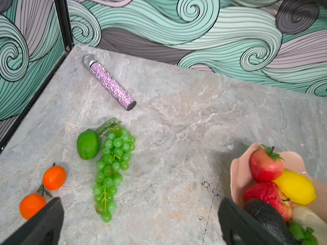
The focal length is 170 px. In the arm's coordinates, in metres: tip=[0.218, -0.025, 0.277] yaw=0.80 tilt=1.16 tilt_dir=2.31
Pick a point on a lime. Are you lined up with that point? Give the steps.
Lime: at (87, 147)
Spot straight below the gripper: (117, 240)
Offset right in the image: about -0.078 m
Offset up in the image: about 0.148 m
Image right, in the arm's axes = (cos(yaw), sin(yaw)) = (cos(0.80), sin(0.80)) = (0.697, 0.717)
Image up, in the arm's axes = (-sin(yaw), cos(yaw)) = (-0.717, 0.697)
Move = offset right * image right + offset up * image up = -0.078 * (0.697, 0.717) + 0.148 * (-0.717, 0.697) = (-0.160, 0.047) m
New position = tip + move = (0.218, -0.025) + (-0.160, 0.047) = (0.058, 0.022) m
Distance to move = sqrt((-0.160)^2 + 0.047^2) = 0.167 m
Lined up (within 0.02 m)? 0.167 >= 0.02, so no
